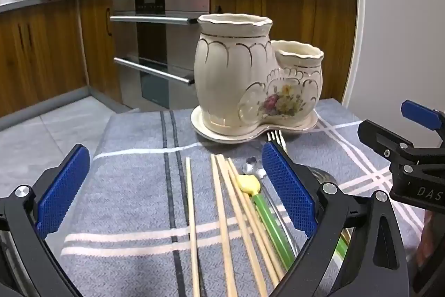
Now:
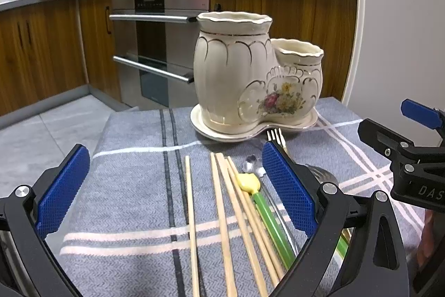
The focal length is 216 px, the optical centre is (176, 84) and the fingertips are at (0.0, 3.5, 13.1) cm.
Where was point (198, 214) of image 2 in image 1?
[199, 215]
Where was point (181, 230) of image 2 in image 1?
[182, 231]
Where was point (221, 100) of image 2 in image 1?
[222, 102]
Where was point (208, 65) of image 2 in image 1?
[209, 67]
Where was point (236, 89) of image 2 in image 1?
[236, 91]
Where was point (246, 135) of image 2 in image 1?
[247, 137]
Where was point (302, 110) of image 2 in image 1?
[302, 112]
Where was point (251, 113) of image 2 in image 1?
[251, 115]
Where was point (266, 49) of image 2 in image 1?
[267, 51]
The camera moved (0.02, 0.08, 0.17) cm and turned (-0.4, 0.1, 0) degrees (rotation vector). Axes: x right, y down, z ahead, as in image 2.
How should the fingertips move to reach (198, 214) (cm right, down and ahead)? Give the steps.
Match in image 1: (199, 215)
Lens distortion: too large to triangulate
Depth ~ 16.6 cm
Right of the camera ~ 2.0 cm
Down from the camera ~ 11.6 cm
From the fingertips = (right, down, depth) - fingertips = (2.0, 11.6, 16.6) - (0.0, 3.5, 13.1) = (2.0, 8.1, 3.5) cm
Would the fingertips close on that exact spot? no
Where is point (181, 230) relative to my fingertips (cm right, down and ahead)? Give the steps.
Match in image 1: (182, 231)
Lens distortion: too large to triangulate
Depth ~ 15.1 cm
Right of the camera ~ 0.4 cm
Down from the camera ~ 12.2 cm
From the fingertips = (right, down, depth) - fingertips = (0.4, 12.2, 15.1) - (0.0, 3.5, 13.1) = (0.4, 8.7, 2.0) cm
Would the fingertips close on that exact spot? no
